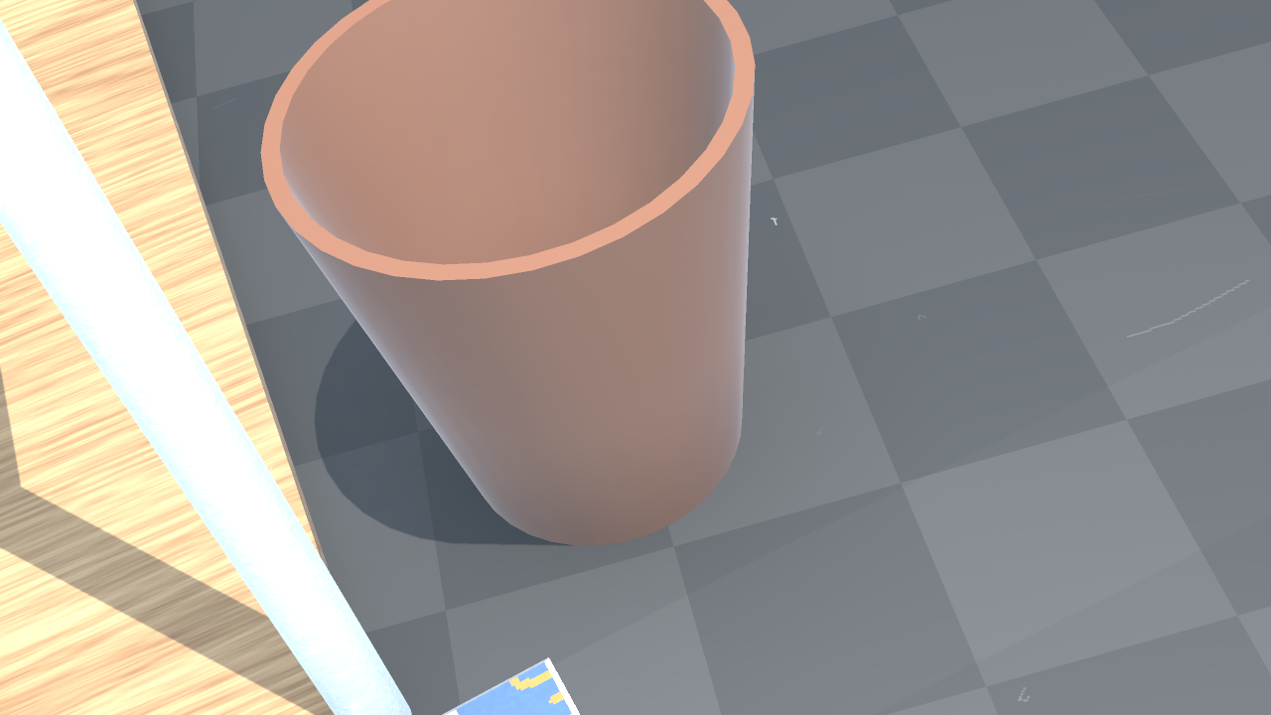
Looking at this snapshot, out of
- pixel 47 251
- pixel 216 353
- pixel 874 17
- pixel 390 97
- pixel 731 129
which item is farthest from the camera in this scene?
pixel 874 17

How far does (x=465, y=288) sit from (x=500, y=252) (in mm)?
82

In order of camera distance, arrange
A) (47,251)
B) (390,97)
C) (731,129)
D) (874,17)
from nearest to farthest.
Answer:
(47,251)
(731,129)
(390,97)
(874,17)

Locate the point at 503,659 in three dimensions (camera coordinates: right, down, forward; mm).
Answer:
(-23, 53, 267)

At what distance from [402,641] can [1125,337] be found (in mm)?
147

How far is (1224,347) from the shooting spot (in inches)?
11.19

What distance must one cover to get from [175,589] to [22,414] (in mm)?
64

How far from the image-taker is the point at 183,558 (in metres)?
0.286

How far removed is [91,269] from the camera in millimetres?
170

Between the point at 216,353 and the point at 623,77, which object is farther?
the point at 216,353

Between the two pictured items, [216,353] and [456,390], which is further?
[216,353]

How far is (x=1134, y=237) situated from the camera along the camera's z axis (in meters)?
0.305

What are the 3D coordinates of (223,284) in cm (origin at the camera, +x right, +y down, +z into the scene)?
(-9.0, -1.6, 33.2)

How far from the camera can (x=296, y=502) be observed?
29.0cm

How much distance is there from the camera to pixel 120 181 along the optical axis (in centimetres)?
36.1

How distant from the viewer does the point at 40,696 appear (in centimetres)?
27.1

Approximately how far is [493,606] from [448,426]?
1.54 inches

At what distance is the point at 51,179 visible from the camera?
0.528ft

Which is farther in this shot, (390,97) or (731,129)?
(390,97)

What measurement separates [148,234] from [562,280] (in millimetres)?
170

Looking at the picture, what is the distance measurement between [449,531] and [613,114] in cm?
8.4

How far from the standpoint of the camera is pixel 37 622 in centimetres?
28.2

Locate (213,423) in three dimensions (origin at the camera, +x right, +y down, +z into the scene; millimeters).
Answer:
(-54, 8, 194)
